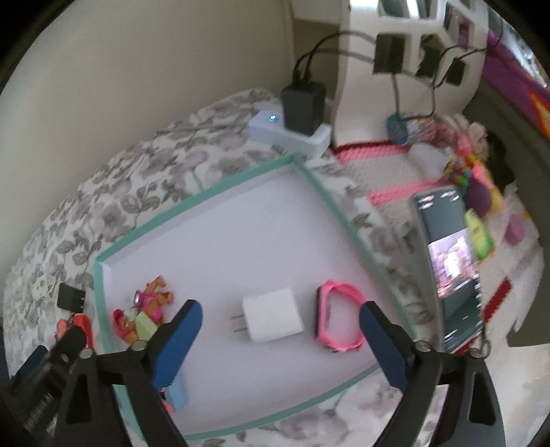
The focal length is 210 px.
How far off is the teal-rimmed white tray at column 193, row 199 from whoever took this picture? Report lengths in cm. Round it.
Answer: 22 cm.
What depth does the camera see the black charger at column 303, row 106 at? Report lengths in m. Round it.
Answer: 0.20 m.
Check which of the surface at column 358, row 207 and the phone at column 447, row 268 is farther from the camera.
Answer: The surface at column 358, row 207.
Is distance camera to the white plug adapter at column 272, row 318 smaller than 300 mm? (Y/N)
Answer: Y.
